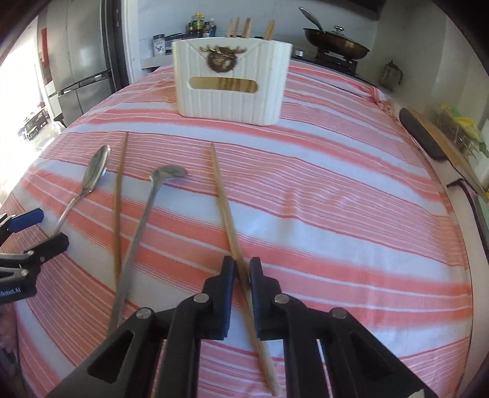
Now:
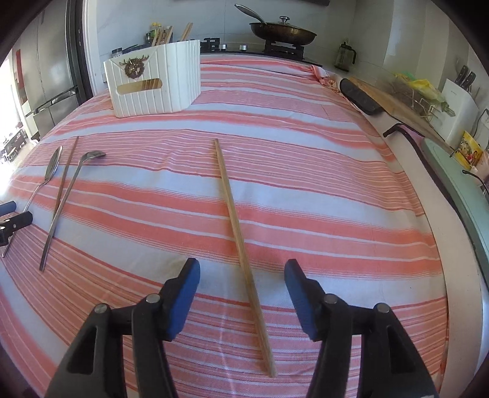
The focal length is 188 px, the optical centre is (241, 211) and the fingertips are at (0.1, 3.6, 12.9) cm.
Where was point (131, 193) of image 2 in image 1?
[260, 251]
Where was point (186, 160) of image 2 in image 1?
[312, 206]
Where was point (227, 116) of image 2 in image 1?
[327, 147]
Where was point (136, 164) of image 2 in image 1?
[250, 201]
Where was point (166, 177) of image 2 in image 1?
[300, 231]
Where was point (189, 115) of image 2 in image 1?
[284, 135]
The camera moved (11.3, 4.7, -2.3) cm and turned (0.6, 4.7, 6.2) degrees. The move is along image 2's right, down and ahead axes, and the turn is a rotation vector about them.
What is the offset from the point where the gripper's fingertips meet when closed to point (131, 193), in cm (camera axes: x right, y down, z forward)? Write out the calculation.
Same point in image 1: (260, 251)
Lens distortion: too large to triangulate
Depth by eye ~ 16.1 cm
Right of the camera ~ -10.7 cm
Down from the camera ~ -1.8 cm
Offset = (right, down, depth) - fingertips = (-10.7, -1.8, 16.1) - (0.1, 3.6, 12.9) = (-10.8, -5.4, 3.2) cm
Would the fingertips close on that exact spot? no
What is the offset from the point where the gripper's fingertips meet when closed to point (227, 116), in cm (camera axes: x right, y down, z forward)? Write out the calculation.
Same point in image 1: (327, 147)
Lens distortion: too large to triangulate
Depth by eye ~ 26.1 cm
Right of the camera ~ -2.1 cm
Down from the camera ~ -14.4 cm
Offset = (right, down, depth) - fingertips = (-2.1, -14.4, 26.1) - (0.1, 3.6, 12.9) = (-2.2, -18.0, 13.2) cm
Would the fingertips close on that exact spot? no
